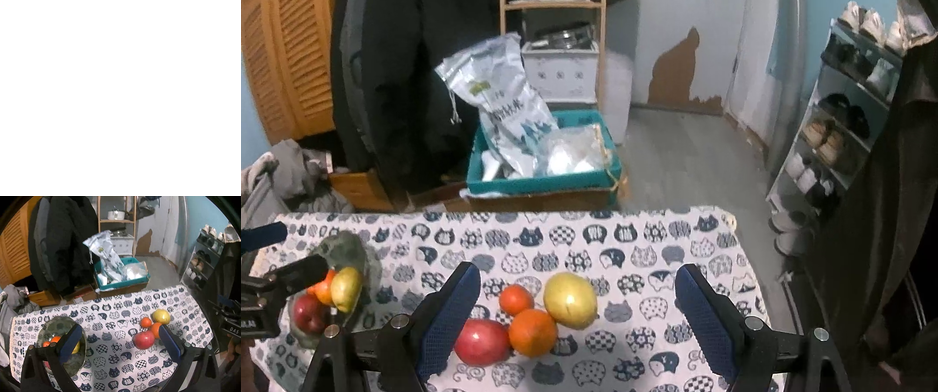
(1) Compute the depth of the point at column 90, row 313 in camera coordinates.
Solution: 35.7 cm.
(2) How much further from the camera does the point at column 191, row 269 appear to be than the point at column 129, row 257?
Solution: 18.8 cm.
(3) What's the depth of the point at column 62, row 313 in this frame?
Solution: 35.8 cm.
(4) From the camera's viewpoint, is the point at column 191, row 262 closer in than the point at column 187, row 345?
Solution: Nope.
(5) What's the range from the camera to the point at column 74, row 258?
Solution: 52.8 cm.
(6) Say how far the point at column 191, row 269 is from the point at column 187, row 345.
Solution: 129.9 cm.
